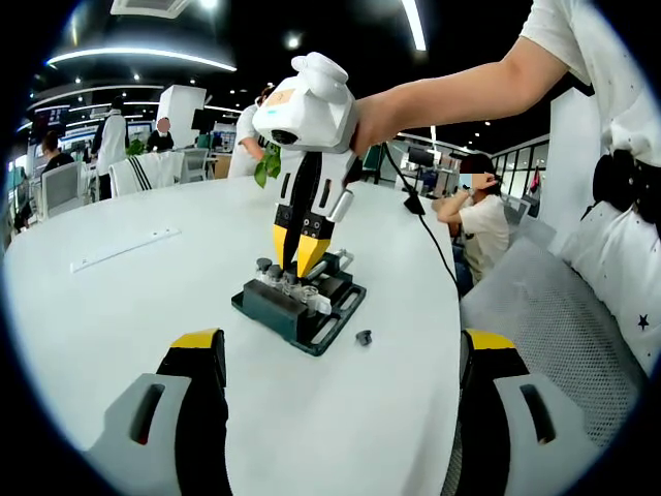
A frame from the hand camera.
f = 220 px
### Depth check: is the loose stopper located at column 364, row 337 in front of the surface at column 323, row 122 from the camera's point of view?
No

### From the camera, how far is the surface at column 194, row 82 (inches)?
147.2 inches or so.

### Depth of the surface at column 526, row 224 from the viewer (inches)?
41.8 inches or so.

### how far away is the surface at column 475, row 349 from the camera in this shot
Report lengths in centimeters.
Maybe 7.4 centimeters.

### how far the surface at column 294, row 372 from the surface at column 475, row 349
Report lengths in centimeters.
Around 16.9 centimeters.

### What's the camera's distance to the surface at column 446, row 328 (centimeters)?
27.4 centimeters or so.

